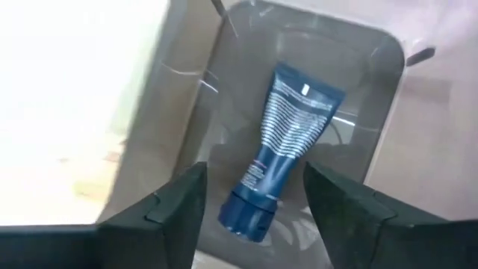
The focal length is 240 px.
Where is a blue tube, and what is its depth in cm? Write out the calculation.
Position in the image: (283, 150)
Edge pixels: (238, 234), (311, 78)
Size in pixels = √((311 - 238)² + (234 - 78)²) = 172 px
Physical size ≈ 10.7 cm
Depth = focal length · physical size / size in pixels = 240 · 10.7 / 172 = 14.9 cm
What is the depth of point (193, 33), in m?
0.17
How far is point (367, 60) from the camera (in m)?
0.15
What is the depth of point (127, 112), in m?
0.18
